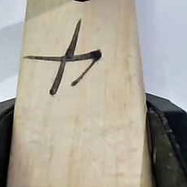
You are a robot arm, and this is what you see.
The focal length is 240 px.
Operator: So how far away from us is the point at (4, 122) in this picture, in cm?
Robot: 7.5 cm
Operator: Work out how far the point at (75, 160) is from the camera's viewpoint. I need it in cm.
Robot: 7.4 cm
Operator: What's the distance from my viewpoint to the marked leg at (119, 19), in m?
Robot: 0.093 m
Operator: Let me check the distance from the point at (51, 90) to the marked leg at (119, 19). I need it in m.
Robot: 0.038 m
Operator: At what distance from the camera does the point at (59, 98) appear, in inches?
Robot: 3.2 in
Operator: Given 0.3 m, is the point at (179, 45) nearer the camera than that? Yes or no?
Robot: Yes
